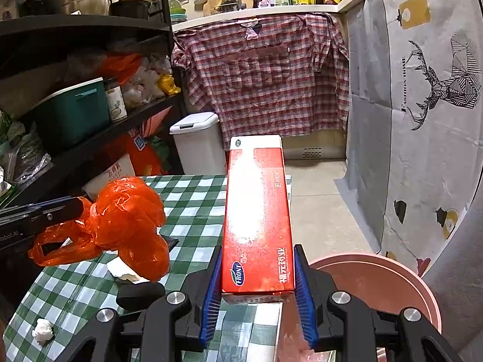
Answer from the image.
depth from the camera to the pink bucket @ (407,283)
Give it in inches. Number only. 12.2
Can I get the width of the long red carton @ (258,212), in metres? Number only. 0.033
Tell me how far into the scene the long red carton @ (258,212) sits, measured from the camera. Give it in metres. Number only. 0.123
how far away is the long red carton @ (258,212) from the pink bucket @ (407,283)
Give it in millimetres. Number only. 329
